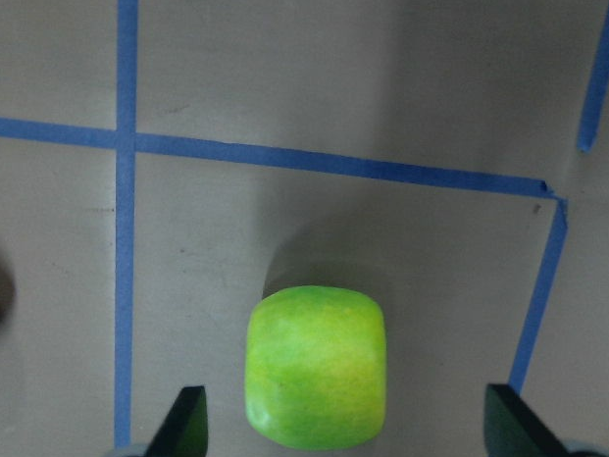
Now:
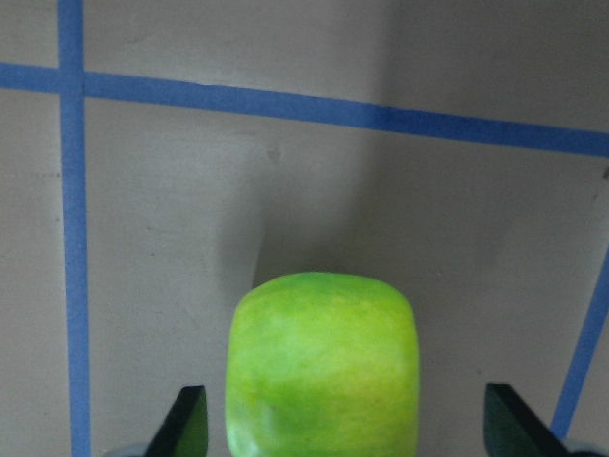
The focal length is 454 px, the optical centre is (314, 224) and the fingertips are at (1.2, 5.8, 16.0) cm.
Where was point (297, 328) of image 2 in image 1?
[297, 328]
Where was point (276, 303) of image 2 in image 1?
[282, 309]
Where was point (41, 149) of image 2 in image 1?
[101, 190]
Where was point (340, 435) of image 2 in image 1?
[328, 404]
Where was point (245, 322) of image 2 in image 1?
[259, 323]
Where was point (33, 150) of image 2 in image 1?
[94, 191]
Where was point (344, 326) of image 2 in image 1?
[331, 326]
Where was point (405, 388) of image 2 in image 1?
[375, 371]
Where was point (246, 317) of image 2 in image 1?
[260, 319]
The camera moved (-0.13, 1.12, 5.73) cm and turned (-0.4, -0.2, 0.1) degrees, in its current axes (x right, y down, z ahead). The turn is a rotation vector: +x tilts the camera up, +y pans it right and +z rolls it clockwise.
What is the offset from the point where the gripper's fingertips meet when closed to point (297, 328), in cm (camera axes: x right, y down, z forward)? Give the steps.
Match in image 1: (297, 328)
Lens distortion: small
Without the rotation = (297, 328) rotated by (0.4, 0.2, -0.1) degrees = (299, 325)
Shift in y = 325 - 328 = -3 px, too small to triangulate
Depth: about 15.1 cm
Right of the camera = (x - centre x) * depth / focal length = (297 - 314) * 15.1 / 454 = -0.6 cm
Down from the camera = (y - centre y) * depth / focal length = (328 - 224) * 15.1 / 454 = 3.5 cm
Offset = (right, down, depth) - fingertips = (-0.6, 3.5, 15.1) - (1.2, 5.8, 16.0) = (-1.8, -2.3, -0.9) cm
Between the fingers? no
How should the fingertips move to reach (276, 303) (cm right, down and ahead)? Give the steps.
Match in image 1: (282, 309)
Lens distortion: small
Without the rotation = (282, 309) rotated by (0.4, 0.2, -0.1) degrees = (284, 306)
Shift in x = 284 - 276 = 8 px, too small to triangulate
Depth: about 16.0 cm
Right of the camera = (x - centre x) * depth / focal length = (276 - 314) * 16.0 / 454 = -1.3 cm
Down from the camera = (y - centre y) * depth / focal length = (303 - 224) * 16.0 / 454 = 2.8 cm
Offset = (right, down, depth) - fingertips = (-1.3, 2.8, 16.0) - (1.2, 5.8, 16.0) = (-2.5, -3.0, 0.0) cm
Between the fingers? no
